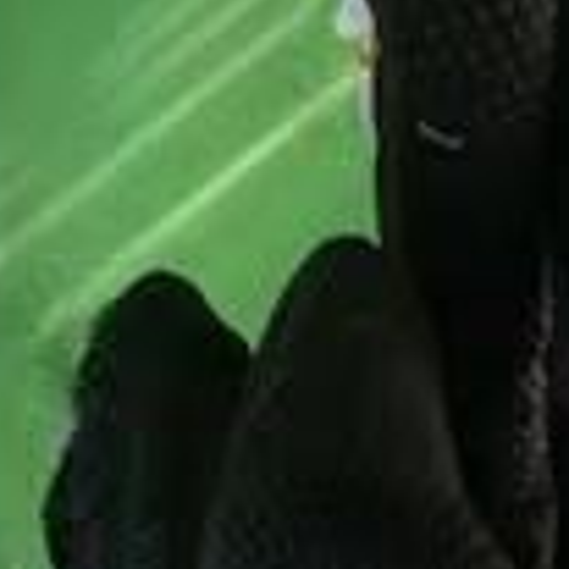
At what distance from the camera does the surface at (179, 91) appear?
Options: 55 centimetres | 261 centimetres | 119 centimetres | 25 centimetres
119 centimetres
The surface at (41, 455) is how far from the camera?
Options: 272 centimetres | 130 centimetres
130 centimetres
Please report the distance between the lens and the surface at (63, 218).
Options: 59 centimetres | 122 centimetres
122 centimetres
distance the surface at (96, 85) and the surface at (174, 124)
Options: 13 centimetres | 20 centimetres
13 centimetres
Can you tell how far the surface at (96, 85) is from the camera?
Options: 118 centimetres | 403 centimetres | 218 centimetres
118 centimetres
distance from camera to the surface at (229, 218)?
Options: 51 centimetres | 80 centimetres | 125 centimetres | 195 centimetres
125 centimetres
